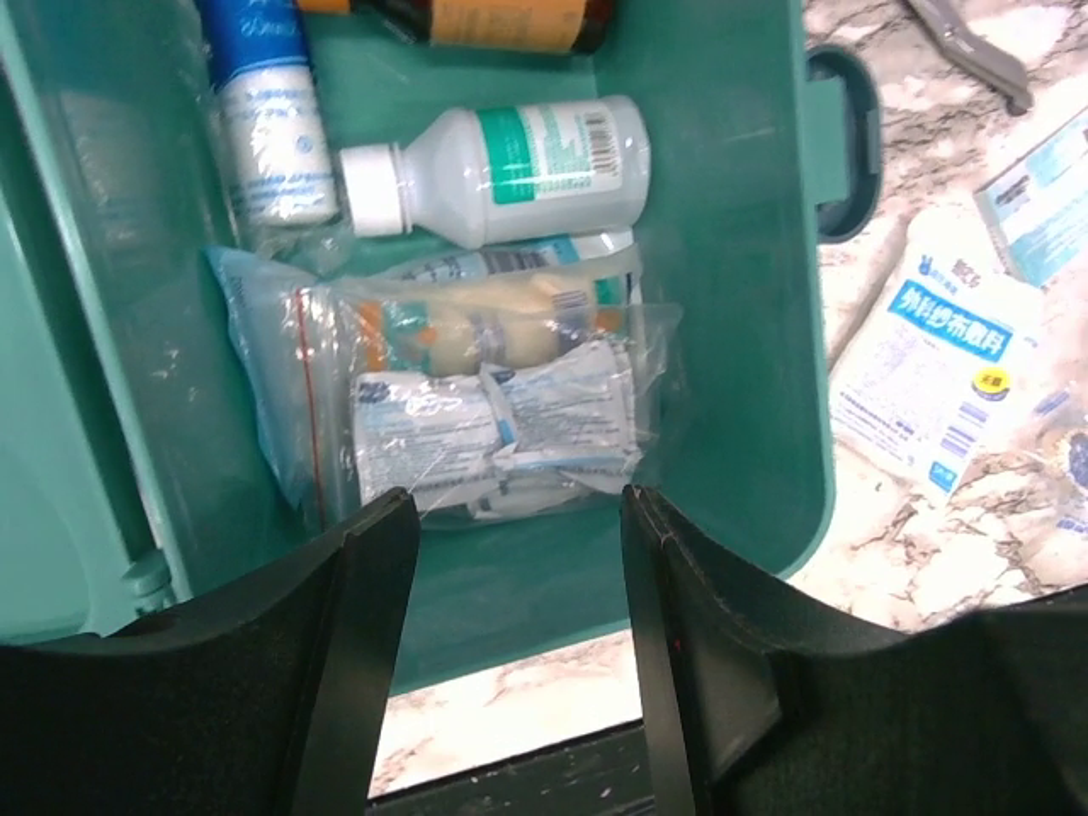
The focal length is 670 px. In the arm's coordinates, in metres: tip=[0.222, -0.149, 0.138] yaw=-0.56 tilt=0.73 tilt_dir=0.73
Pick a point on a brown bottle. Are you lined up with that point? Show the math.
Brown bottle: at (553, 26)
Spot straight below the gripper: (482, 447)
Error right in the image ~ 0.031 m
Error up in the image ~ 0.131 m
Image right, in the arm's axes = (cos(yaw), sin(yaw)) = (cos(-0.56), sin(-0.56)) = (0.847, -0.531)
Image up, in the arm's axes = (-sin(yaw), cos(yaw)) = (0.531, 0.847)
Move = error right * image right + error up * image up = 0.031 * (0.847, -0.531) + 0.131 * (0.531, 0.847) = (0.096, 0.094) m
Goal = tip + move = (0.222, -0.149) + (0.096, 0.094) = (0.318, -0.055) m
Distance to move = sqrt(0.096**2 + 0.094**2) = 0.134 m
Lined up (within 0.02 m)? 0.134 >= 0.02, so no
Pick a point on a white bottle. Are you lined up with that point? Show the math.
White bottle: at (534, 170)
Spot straight below the gripper: (482, 447)
Error right in the image ~ 0.022 m
Error up in the image ~ 0.084 m
Image right, in the arm's axes = (cos(yaw), sin(yaw)) = (cos(-0.56), sin(-0.56)) = (0.847, -0.531)
Image up, in the arm's axes = (-sin(yaw), cos(yaw)) = (0.531, 0.847)
Move = error right * image right + error up * image up = 0.022 * (0.847, -0.531) + 0.084 * (0.531, 0.847) = (0.063, 0.059) m
Goal = tip + move = (0.222, -0.149) + (0.063, 0.059) = (0.285, -0.090) m
Distance to move = sqrt(0.063**2 + 0.059**2) = 0.086 m
Lined up (within 0.02 m)? 0.086 >= 0.02, so no
